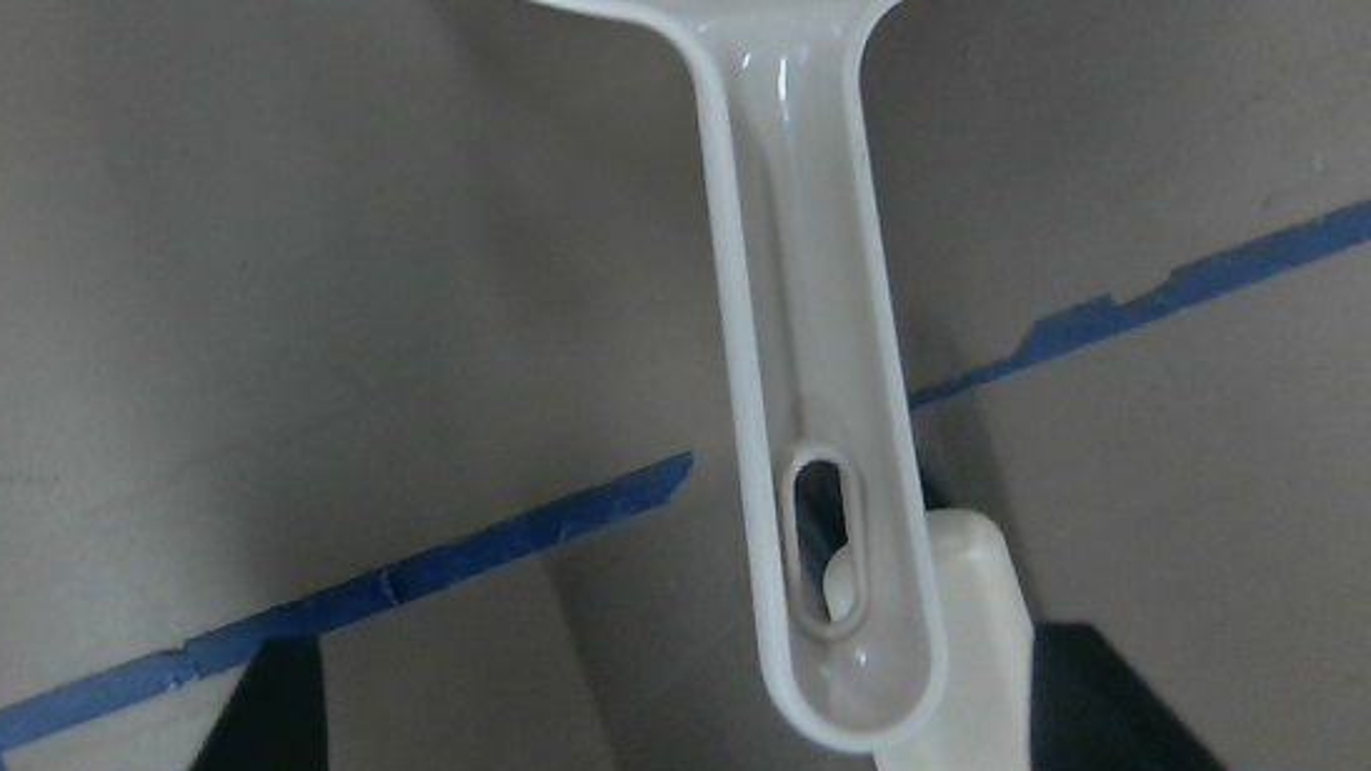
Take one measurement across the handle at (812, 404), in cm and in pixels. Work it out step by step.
True size: about 12.7 cm
Opposite edges: (773, 19), (847, 749)
Size in the image = sqrt((847 - 773)^2 + (749 - 19)^2) = 734 px
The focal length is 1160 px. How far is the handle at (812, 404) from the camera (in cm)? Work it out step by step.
Distance from the camera = focal length * true size / size in the image = 1160 * 12.7 / 734 = 20.1 cm
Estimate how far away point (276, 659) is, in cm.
13.9
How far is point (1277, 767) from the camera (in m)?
0.295
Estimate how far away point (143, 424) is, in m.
0.276
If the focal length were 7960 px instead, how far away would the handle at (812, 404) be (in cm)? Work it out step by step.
Distance from the camera = focal length * true size / size in the image = 7960 * 12.7 / 734 = 137.7 cm
